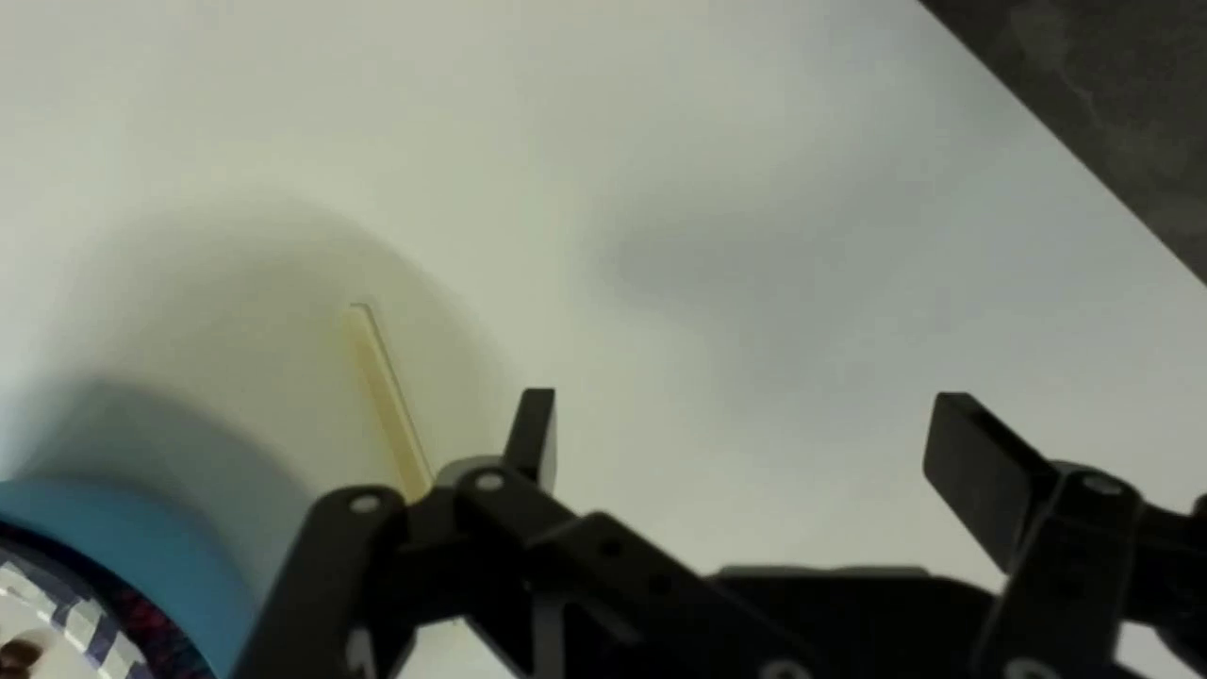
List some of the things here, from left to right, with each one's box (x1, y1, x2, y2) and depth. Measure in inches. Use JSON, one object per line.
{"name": "blue bowl", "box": [0, 478, 257, 677], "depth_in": 9.8}
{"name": "wooden stick", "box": [343, 303, 433, 505], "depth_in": 10.3}

